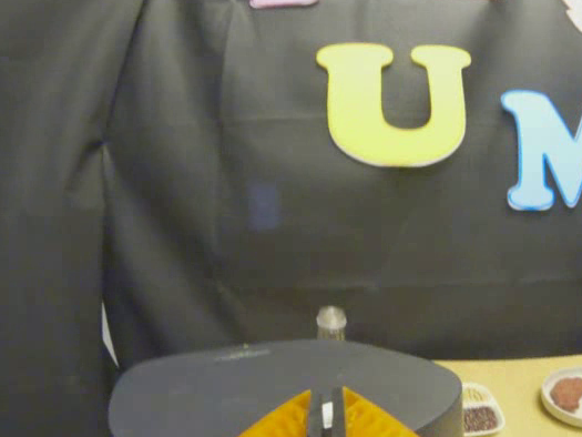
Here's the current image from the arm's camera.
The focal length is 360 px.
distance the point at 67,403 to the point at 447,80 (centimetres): 125.5
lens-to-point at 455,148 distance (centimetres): 69.1
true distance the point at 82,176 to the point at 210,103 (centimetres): 37.7
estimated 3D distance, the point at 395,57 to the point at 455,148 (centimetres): 28.3
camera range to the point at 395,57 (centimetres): 72.3
